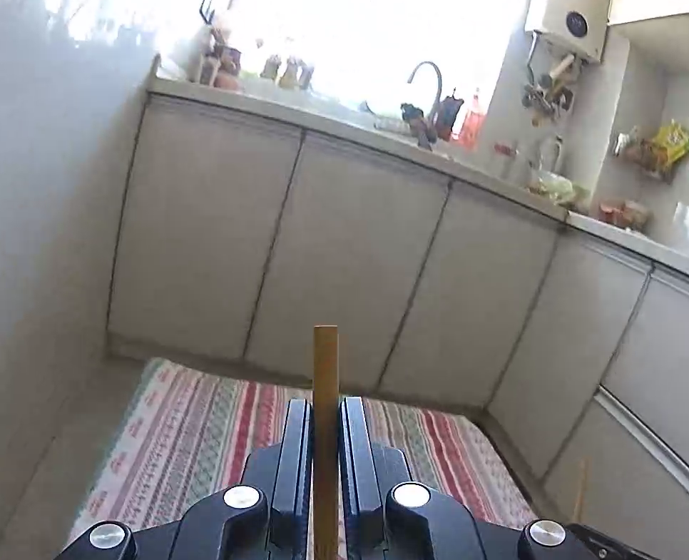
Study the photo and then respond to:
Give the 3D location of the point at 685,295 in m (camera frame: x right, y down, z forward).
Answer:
(0.742, 0.025, 0.744)

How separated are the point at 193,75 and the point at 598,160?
147.3cm

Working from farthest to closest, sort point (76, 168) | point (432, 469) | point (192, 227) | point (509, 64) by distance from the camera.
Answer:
point (509, 64) > point (192, 227) > point (76, 168) > point (432, 469)

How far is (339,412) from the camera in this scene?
0.115m

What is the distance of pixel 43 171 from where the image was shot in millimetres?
537

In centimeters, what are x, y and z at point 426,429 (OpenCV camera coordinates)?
(14.2, 25.5, 71.2)

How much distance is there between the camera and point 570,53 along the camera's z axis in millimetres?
1488

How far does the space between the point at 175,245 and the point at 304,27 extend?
3.392ft

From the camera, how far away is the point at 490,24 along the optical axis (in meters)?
1.567

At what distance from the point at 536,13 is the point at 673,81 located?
0.656 m

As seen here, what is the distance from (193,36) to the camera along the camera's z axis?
1.140 meters

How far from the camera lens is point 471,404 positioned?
1365mm

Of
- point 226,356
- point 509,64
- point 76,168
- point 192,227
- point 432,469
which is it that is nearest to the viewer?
point 432,469

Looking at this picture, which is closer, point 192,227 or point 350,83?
point 192,227

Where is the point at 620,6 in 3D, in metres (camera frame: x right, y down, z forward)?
(1.063, -1.053, 1.189)

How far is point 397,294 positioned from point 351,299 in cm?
12.6

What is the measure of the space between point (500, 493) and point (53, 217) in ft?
2.800

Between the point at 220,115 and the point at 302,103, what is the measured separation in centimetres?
61.4

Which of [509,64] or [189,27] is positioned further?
[509,64]

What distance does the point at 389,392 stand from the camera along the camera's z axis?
1295 millimetres

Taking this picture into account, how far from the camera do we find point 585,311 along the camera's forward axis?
3.468 ft

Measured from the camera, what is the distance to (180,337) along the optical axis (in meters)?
1.138

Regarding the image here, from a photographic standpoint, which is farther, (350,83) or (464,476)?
(350,83)
